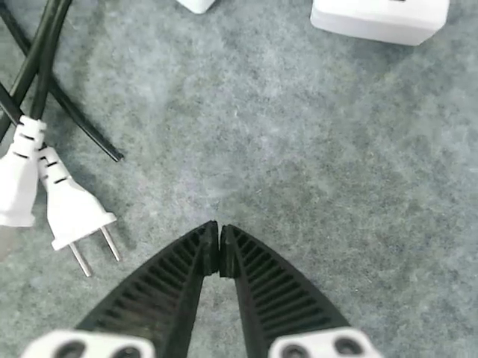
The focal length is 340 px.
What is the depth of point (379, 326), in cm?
15.7
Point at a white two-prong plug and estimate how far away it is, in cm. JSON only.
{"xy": [75, 215], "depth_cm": 13.1}
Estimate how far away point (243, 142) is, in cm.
14.6
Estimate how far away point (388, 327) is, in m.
0.157
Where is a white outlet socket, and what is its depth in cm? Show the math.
Pixel: (382, 19)
Edges: (311, 22), (445, 22)
Apparent size = 445 - 311 = 134 px
Physical size: about 5.1 cm
Depth = focal length * physical size / apparent size = 340 * 5.1 / 134 = 12.9 cm
